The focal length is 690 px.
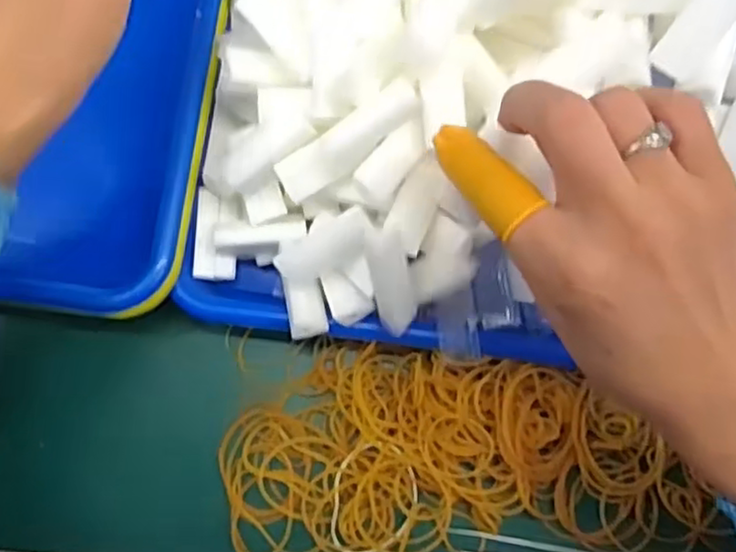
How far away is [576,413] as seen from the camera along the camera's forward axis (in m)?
0.344

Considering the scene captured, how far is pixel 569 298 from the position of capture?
221mm

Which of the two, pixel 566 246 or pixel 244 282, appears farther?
pixel 244 282

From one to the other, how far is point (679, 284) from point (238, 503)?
232mm

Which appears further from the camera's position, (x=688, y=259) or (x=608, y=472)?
(x=608, y=472)

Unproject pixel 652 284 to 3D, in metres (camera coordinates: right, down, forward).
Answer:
(0.087, 0.003, 0.212)

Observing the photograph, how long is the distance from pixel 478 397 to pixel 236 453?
0.124m

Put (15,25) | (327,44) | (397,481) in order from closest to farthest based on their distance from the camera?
(15,25) → (327,44) → (397,481)

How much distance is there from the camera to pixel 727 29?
10.12 inches

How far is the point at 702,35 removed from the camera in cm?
26.0

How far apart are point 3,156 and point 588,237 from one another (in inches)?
8.36

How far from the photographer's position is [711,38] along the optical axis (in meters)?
0.259

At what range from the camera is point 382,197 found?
0.304 m

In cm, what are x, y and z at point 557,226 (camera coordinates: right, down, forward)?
(5.9, -1.6, 21.7)

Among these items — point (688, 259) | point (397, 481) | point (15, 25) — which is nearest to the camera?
point (688, 259)

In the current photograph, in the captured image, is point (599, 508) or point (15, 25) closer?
point (15, 25)

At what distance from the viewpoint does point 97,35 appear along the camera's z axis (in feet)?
0.886

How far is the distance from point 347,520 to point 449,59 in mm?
217

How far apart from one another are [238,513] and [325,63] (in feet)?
0.712

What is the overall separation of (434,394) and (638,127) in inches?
6.58

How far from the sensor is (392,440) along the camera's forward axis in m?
0.335

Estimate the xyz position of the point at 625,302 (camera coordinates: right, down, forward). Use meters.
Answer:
(0.080, 0.008, 0.214)

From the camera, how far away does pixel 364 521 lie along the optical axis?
0.334m
